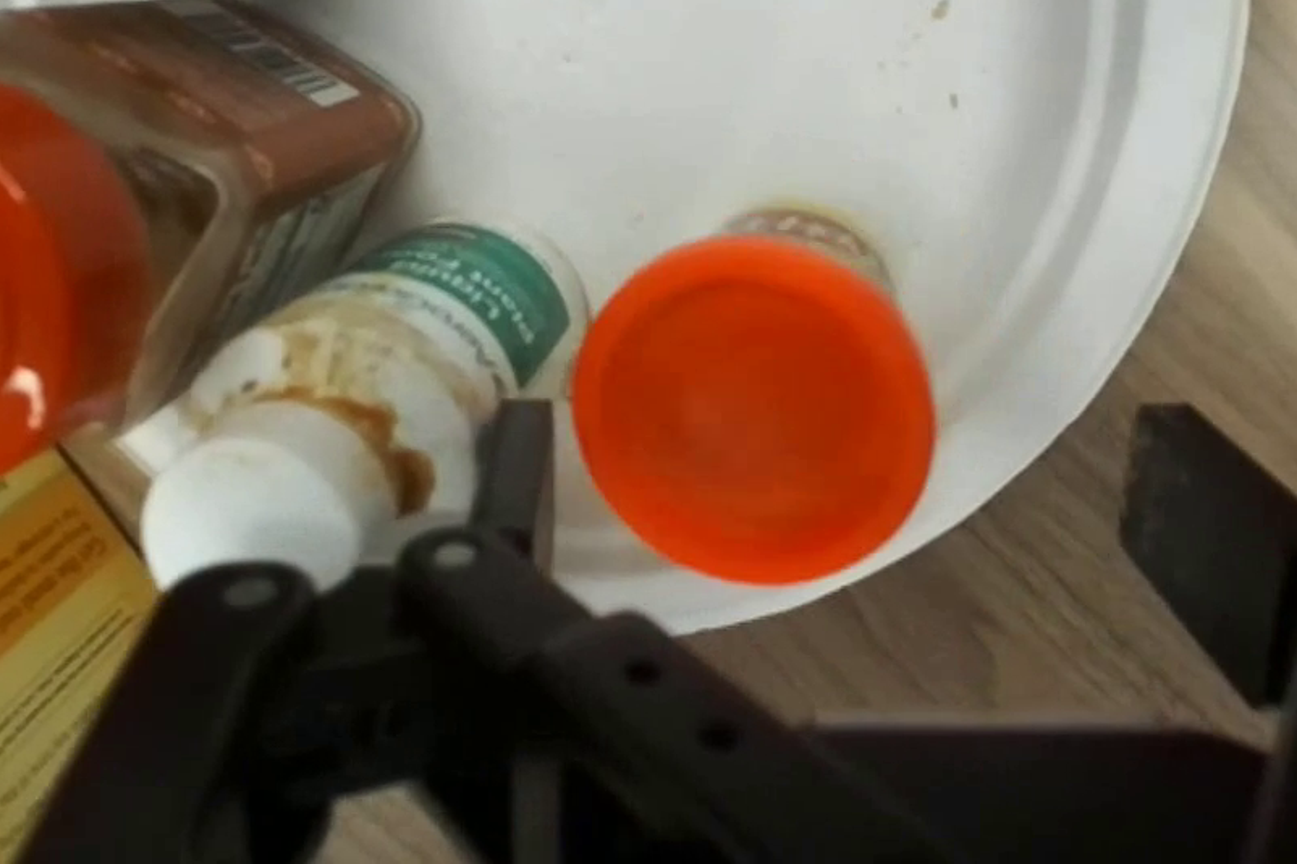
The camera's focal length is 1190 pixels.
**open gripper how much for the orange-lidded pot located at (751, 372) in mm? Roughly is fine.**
50

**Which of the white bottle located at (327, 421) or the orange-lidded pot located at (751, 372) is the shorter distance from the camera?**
white bottle

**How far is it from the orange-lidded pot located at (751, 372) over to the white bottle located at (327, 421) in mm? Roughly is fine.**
59

